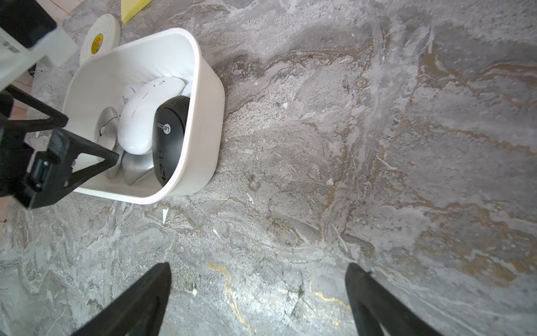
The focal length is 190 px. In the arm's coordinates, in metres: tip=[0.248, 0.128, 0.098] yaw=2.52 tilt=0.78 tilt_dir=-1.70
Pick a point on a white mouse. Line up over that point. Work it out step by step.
White mouse: at (135, 130)
Going straight down, the gripper lands at: (299, 243)
Offset right in the image ≈ -0.168 m
Offset up in the image ≈ 0.109 m
Image right, in the arm's axes = (cos(yaw), sin(yaw)) = (cos(2.52), sin(2.52)) = (-0.813, 0.582)
Image up, in the arm's axes = (-sin(yaw), cos(yaw)) = (-0.582, -0.813)
Move = offset right × image right + offset up × image up = -0.168 × (-0.813, 0.582) + 0.109 × (-0.582, -0.813) = (0.073, -0.186) m
Goal = tip + move = (0.248, 0.128) + (0.073, -0.186) = (0.321, -0.058) m
Length of the move = √(0.073² + (-0.186)²) = 0.200 m
Lined up to begin with (within 0.02 m)? 0.200 ≥ 0.02, so no
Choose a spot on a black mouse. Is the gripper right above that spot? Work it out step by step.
Black mouse: at (172, 112)
Going straight down, the gripper lands at: (299, 243)
Offset right in the image ≈ -0.102 m
Offset up in the image ≈ 0.111 m
Image right, in the arm's axes = (cos(yaw), sin(yaw)) = (cos(2.52), sin(2.52)) = (-0.813, 0.582)
Image up, in the arm's axes = (-sin(yaw), cos(yaw)) = (-0.582, -0.813)
Move = offset right × image right + offset up × image up = -0.102 × (-0.813, 0.582) + 0.111 × (-0.582, -0.813) = (0.018, -0.150) m
Goal = tip + move = (0.248, 0.128) + (0.018, -0.150) = (0.266, -0.022) m
Length of the move = √(0.018² + (-0.150)²) = 0.151 m
Lined up (within 0.02 m)? 0.151 ≥ 0.02, so no
